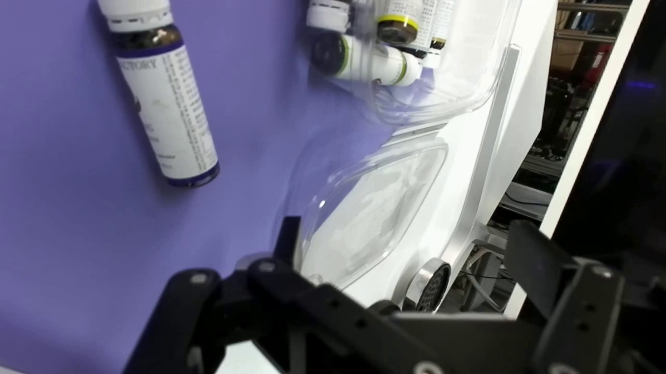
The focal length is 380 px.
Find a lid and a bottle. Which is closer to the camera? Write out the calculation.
Lid: pixel (361, 209), depth ≈ 33.1 cm
Bottle: pixel (151, 52), depth ≈ 13.4 cm
Comparison: 13.4 < 33.1
Closer to the camera: bottle
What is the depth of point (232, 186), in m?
0.210
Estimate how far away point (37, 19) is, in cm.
12.4
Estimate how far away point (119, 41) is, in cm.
13.2
